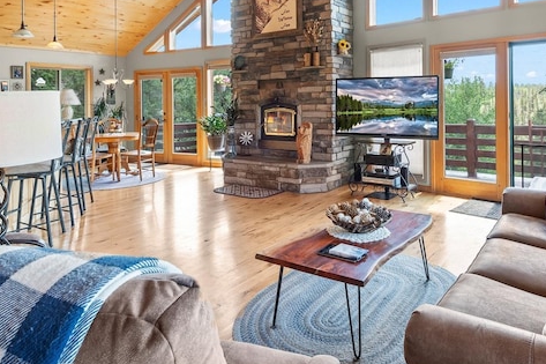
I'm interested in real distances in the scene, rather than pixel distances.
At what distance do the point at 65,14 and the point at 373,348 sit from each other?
833 centimetres

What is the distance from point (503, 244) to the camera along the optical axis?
2382 mm

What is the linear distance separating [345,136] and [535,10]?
2811mm

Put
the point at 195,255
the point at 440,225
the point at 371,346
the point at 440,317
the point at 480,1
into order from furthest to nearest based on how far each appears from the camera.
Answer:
the point at 480,1 → the point at 440,225 → the point at 195,255 → the point at 371,346 → the point at 440,317

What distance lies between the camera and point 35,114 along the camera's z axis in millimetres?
1497

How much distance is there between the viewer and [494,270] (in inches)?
79.7

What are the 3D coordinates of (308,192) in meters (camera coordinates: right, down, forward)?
(0.52, 0.15, 6.34)

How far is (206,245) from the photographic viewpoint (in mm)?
4014

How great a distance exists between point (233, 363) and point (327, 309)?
1.60 meters

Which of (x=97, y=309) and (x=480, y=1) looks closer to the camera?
(x=97, y=309)

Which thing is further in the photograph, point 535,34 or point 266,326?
point 535,34

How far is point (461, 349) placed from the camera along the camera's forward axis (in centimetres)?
126

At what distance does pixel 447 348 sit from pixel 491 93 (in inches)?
204

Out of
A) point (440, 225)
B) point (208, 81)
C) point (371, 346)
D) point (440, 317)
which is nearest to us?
point (440, 317)

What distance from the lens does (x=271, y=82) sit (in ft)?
22.9

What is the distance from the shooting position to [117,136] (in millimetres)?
7137

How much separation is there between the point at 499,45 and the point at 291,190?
3.32 metres

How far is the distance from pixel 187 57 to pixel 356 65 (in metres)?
3.94

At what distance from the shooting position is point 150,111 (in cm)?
993

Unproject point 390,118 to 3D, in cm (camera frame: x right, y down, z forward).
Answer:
(159, -86, 588)

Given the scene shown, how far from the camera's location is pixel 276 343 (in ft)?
7.55

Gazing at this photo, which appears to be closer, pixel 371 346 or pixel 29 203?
pixel 371 346

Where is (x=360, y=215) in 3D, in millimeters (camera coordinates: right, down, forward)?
(524, 199, 2611)
